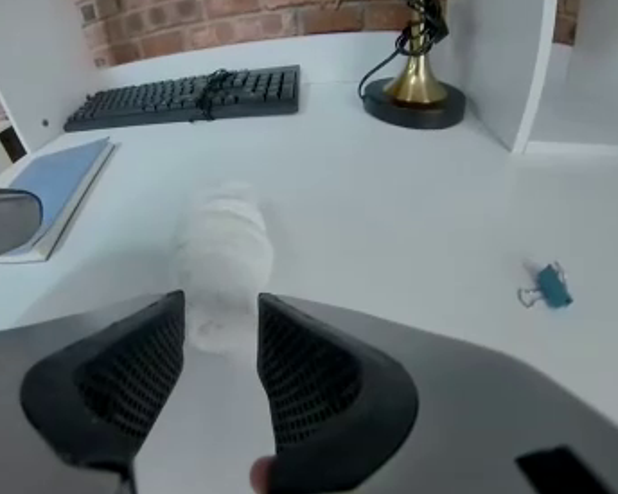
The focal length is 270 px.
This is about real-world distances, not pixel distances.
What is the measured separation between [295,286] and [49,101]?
527 millimetres

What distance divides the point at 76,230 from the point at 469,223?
0.327 metres

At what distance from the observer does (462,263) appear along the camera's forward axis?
0.184 meters

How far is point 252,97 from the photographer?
1.030 ft

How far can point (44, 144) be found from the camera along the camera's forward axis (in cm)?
30.2

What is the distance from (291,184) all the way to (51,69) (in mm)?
499

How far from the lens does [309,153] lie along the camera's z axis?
0.267 m

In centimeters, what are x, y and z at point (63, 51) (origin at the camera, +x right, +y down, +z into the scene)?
(-44.6, -34.8, 27.6)

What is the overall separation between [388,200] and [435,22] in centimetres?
22.4

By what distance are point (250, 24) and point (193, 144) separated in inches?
12.13

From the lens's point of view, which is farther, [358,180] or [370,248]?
[358,180]

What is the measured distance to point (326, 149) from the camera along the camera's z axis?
270 millimetres

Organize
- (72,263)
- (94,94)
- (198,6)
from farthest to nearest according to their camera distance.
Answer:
(94,94), (198,6), (72,263)

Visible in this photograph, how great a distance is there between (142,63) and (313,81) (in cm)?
33.8

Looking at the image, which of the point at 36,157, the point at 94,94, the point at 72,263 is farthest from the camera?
the point at 94,94

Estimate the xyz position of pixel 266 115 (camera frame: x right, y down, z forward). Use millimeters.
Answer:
(-50, -171, 327)

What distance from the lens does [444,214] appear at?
21.1cm

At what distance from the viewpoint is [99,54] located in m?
0.399

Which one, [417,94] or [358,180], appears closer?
[358,180]

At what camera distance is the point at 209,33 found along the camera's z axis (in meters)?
0.391

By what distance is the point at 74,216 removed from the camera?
200mm

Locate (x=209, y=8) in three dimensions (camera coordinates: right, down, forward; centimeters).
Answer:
(-16.2, -44.1, 35.2)

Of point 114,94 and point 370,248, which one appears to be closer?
point 370,248
